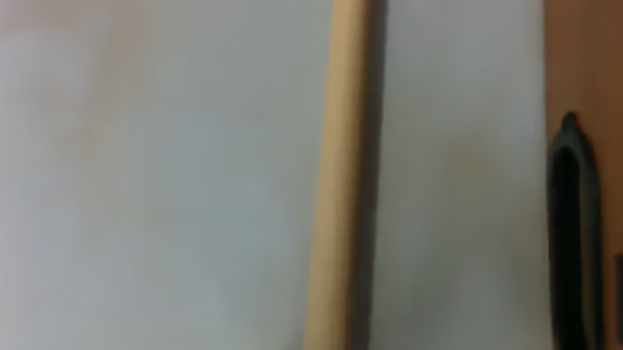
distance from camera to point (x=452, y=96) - 261 millimetres
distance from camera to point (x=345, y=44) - 252 millimetres
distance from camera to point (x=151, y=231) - 266 millimetres
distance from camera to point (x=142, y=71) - 261 millimetres
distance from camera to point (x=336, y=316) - 256 millimetres
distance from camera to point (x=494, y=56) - 260 millimetres
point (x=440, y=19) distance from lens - 259 millimetres
